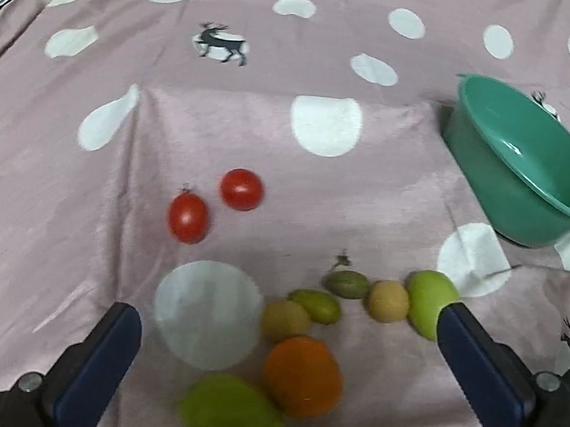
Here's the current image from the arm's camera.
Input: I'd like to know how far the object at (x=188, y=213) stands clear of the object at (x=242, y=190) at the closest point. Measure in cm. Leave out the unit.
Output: 2.2
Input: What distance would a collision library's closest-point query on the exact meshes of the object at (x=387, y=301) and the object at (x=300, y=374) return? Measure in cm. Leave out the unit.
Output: 5.5
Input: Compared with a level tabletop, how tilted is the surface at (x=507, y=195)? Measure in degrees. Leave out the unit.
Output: 79
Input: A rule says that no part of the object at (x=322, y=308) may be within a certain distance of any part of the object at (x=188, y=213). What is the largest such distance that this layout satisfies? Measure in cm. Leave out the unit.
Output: 6.5
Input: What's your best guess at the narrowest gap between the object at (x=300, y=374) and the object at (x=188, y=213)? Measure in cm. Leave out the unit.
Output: 8.5
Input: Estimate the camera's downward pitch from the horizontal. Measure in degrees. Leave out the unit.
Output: 52
